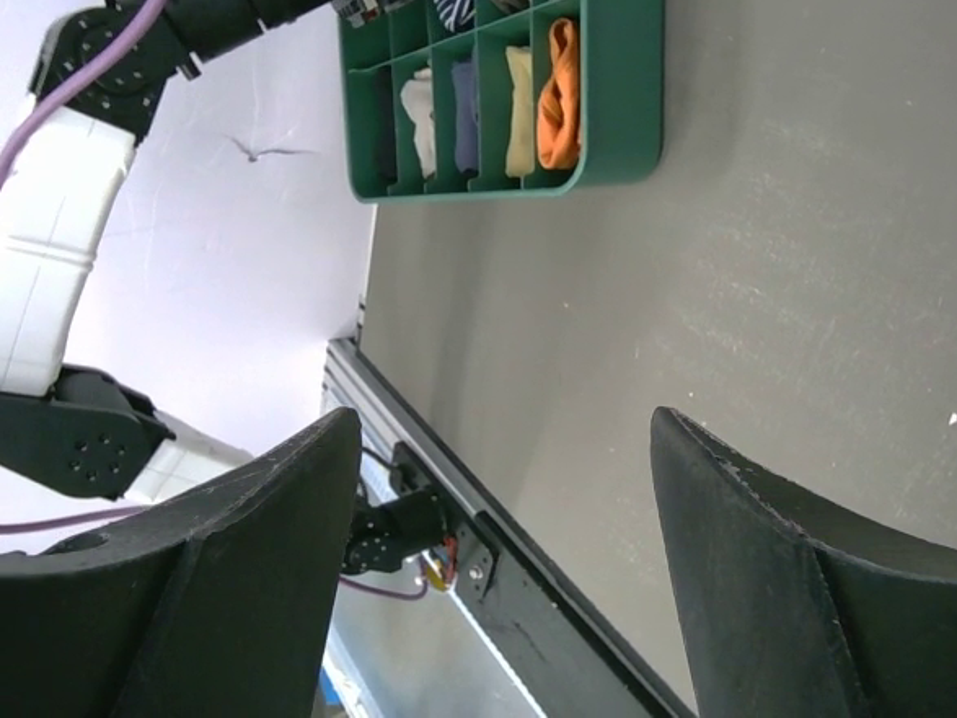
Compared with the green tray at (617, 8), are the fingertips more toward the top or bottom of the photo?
Bottom.
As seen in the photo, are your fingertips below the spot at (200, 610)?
No.
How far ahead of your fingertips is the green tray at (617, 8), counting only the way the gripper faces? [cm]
About 30.3 cm.
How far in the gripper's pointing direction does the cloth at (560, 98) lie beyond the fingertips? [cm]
About 29.6 cm.
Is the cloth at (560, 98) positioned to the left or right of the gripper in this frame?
Right.
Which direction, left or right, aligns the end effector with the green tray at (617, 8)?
Right.
